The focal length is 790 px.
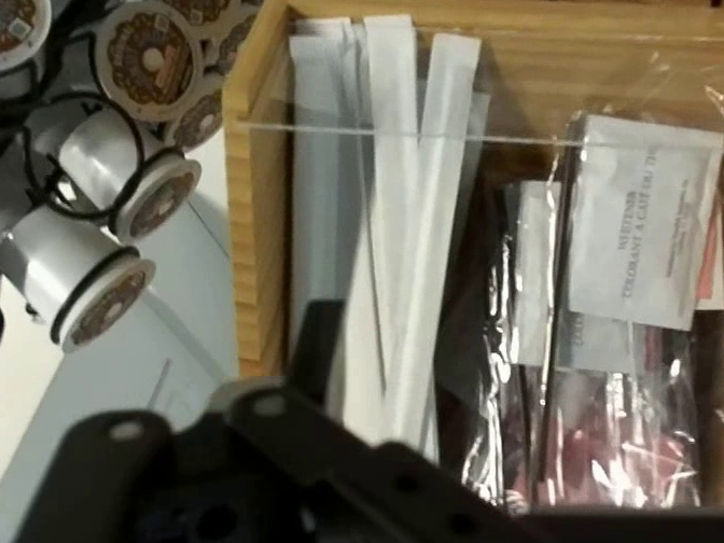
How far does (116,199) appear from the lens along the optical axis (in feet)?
1.120

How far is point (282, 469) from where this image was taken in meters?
0.103

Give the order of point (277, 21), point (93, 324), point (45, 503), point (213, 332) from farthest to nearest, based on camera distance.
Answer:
point (213, 332) → point (93, 324) → point (277, 21) → point (45, 503)

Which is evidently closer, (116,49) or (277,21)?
(277,21)

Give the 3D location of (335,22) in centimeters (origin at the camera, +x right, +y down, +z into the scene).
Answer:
(-0.8, -7.9, 24.9)

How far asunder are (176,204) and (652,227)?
22.1 centimetres

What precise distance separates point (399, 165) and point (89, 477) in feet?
0.571

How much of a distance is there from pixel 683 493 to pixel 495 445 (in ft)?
0.211

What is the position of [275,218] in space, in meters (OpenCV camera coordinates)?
(-0.028, -0.017, 0.259)

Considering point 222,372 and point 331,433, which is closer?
point 331,433

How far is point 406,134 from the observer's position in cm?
25.3

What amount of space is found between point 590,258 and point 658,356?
40mm

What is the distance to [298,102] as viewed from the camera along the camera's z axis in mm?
258

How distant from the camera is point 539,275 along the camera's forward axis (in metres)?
0.267

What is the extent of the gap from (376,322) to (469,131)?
72 mm

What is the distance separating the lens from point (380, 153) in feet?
0.844

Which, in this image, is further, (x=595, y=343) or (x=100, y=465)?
(x=595, y=343)

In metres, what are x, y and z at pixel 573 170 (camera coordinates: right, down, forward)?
(0.070, -0.033, 0.258)

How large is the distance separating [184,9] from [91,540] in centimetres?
31.9

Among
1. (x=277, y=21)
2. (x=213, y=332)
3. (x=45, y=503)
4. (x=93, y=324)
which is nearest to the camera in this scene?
(x=45, y=503)

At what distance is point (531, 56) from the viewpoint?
9.49 inches

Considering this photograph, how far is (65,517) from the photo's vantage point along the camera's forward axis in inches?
3.68

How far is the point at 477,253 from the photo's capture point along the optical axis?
0.280 metres
